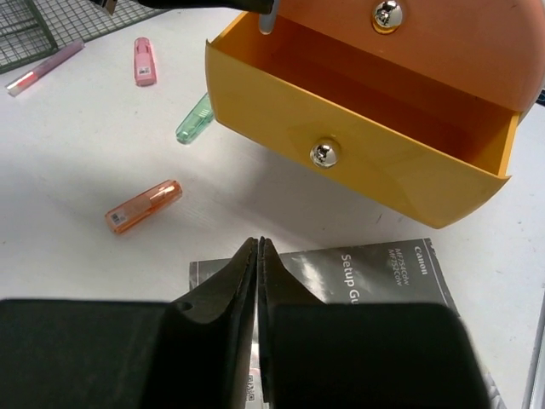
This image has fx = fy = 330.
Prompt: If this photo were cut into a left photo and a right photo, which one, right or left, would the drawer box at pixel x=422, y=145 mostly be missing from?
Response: left

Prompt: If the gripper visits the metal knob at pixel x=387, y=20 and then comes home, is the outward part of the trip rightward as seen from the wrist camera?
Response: yes

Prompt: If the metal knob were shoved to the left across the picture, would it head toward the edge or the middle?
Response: the middle

